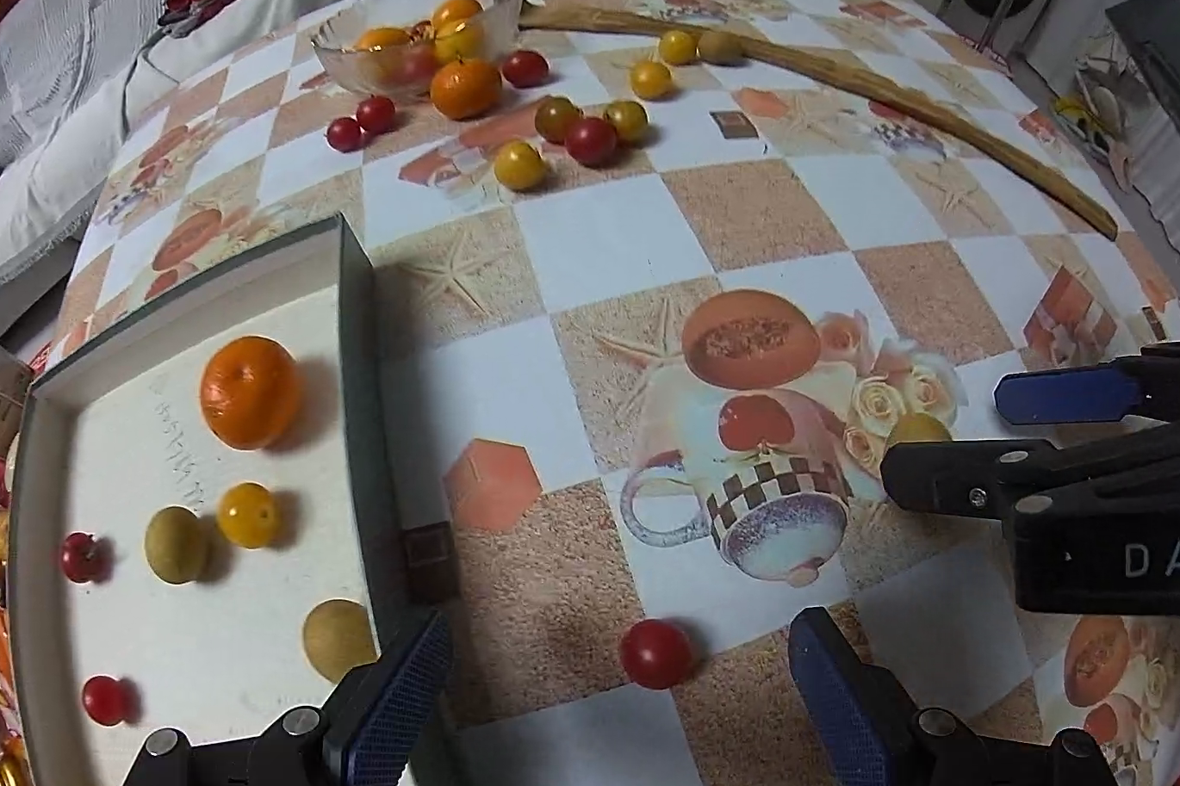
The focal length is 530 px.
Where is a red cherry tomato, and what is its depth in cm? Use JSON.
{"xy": [658, 652], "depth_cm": 13.7}
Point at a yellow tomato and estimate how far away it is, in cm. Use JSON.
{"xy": [249, 515], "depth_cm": 14.0}
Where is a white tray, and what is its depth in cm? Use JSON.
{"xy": [357, 367], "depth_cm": 15.3}
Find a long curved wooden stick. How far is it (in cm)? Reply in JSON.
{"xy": [873, 91], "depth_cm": 23.7}
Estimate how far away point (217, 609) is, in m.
0.14
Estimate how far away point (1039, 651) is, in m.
0.15
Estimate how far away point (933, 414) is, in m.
0.18
